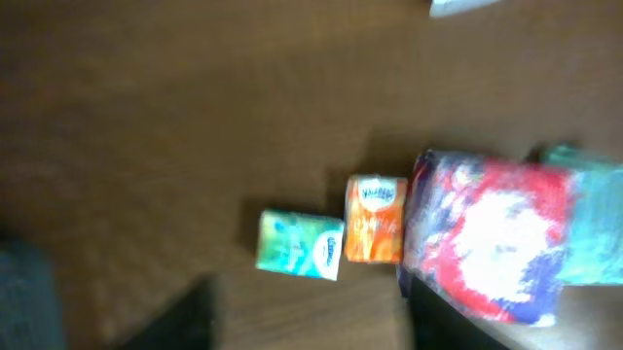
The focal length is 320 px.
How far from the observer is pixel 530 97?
0.305 meters

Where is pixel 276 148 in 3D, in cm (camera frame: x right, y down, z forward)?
(-3.4, -2.6, 30.5)

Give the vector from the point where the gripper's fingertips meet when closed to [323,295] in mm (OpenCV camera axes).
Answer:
(12, 83, 214)

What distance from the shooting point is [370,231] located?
0.929 ft

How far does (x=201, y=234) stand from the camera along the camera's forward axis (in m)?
0.307

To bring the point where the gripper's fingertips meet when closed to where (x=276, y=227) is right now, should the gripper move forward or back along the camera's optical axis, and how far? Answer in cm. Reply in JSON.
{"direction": "forward", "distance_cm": 18.1}

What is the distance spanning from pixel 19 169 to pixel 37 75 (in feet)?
0.305

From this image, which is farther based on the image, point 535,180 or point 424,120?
point 424,120

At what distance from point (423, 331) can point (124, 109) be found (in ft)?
1.075

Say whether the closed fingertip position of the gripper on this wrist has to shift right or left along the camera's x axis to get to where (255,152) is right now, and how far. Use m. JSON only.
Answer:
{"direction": "left", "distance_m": 0.054}

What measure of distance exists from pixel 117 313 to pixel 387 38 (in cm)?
37.7

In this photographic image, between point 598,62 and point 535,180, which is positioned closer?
point 535,180

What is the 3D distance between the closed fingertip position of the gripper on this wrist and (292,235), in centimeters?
18.2

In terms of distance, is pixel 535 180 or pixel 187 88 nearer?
pixel 535 180

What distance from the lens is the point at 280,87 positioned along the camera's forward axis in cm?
30.3

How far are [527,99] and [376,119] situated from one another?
149mm

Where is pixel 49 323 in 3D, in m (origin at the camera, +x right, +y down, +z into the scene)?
(-0.247, 0.139, 0.294)

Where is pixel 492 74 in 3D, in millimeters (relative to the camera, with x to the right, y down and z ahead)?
(174, -98, 304)

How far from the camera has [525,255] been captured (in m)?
0.249

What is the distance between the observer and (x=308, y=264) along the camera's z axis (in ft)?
0.913

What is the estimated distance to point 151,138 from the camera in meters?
0.304

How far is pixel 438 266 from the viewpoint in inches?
9.99

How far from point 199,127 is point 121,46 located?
0.357 ft

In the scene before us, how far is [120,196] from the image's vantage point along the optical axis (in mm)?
305

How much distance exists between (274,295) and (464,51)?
300 mm
